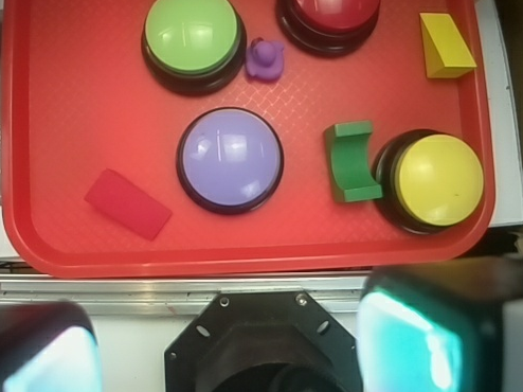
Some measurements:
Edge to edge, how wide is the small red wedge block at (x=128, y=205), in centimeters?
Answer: 3.2 centimeters
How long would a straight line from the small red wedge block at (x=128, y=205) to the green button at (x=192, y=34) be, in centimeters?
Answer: 13.7 centimeters
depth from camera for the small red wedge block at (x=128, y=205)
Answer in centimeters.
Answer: 27.4 centimeters
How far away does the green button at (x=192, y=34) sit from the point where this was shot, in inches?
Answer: 9.9 inches
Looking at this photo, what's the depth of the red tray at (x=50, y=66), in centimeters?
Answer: 28.8 centimeters
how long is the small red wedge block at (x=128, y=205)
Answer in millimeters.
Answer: 63 millimeters
